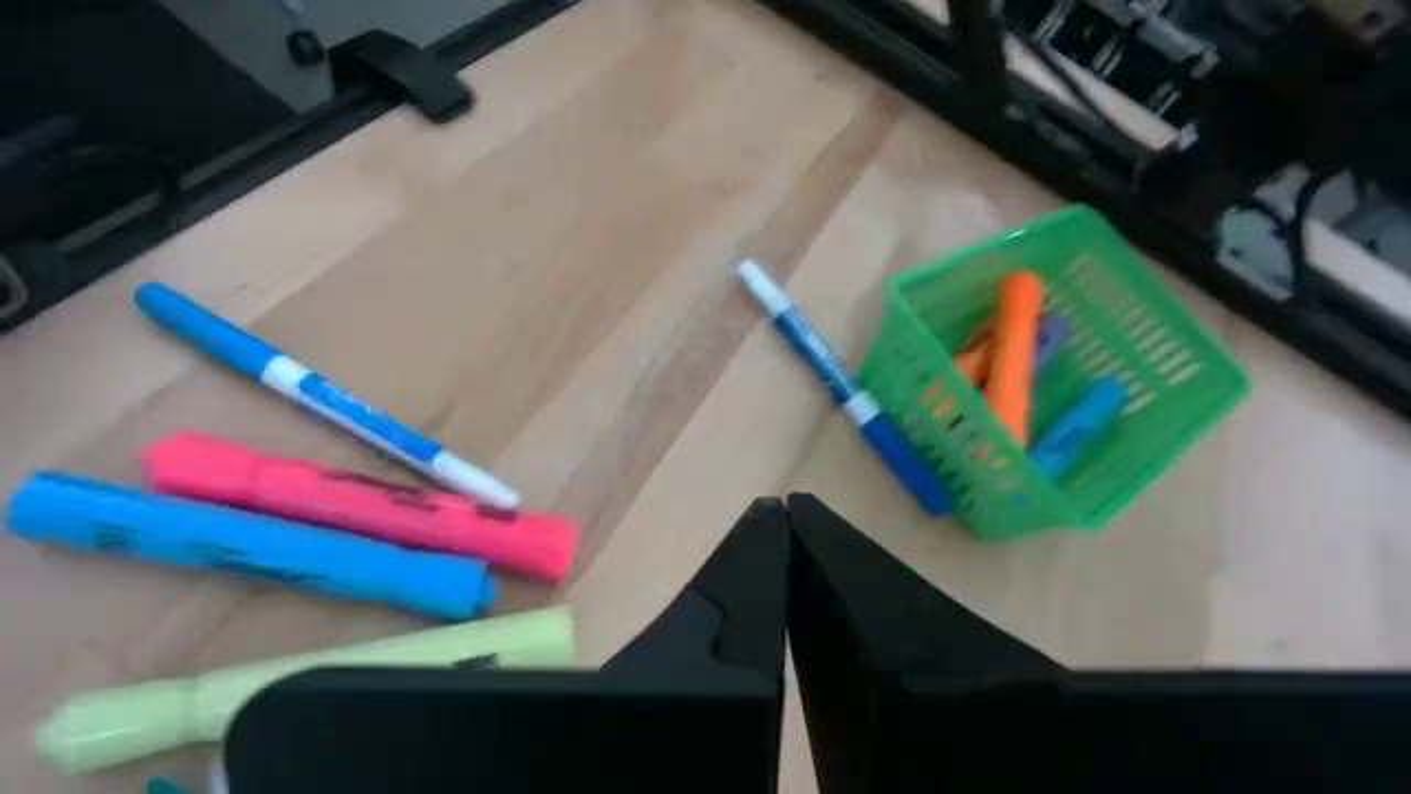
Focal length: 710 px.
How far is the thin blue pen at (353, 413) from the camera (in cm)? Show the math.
True span ≈ 13.8 cm
Edges: (135, 291), (516, 504)
Apparent span = √((516 - 135)² + (504 - 291)²) = 436 px
Distance from the camera = focal length · true span / apparent span = 710 · 13.8 / 436 = 22.5 cm
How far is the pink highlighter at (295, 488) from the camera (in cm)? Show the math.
True span ≈ 12.0 cm
Edges: (144, 453), (573, 553)
Apparent span = √((573 - 144)² + (553 - 453)²) = 441 px
Distance from the camera = focal length · true span / apparent span = 710 · 12.0 / 441 = 19.3 cm
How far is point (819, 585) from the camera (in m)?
0.08
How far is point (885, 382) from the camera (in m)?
0.29
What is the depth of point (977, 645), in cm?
6.1
